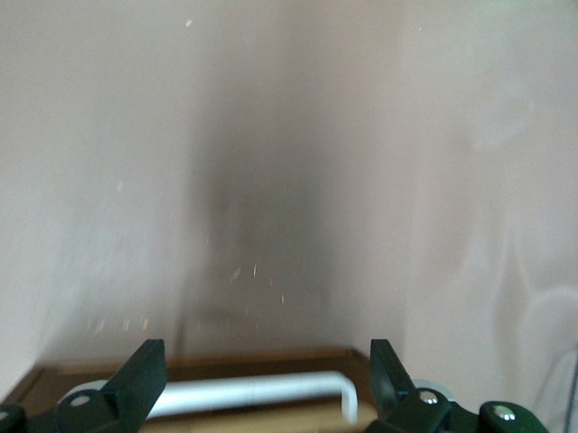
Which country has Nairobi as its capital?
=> Kenya
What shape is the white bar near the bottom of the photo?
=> Long and straight with a bent end
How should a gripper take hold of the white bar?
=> Close around its straight middle section
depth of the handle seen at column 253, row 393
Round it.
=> Roughly 24 centimeters
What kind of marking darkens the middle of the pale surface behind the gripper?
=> A blurry grey shadow or smudge
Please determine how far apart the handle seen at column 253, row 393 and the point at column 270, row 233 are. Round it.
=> Roughly 20 centimeters
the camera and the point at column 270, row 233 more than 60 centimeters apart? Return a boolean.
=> False
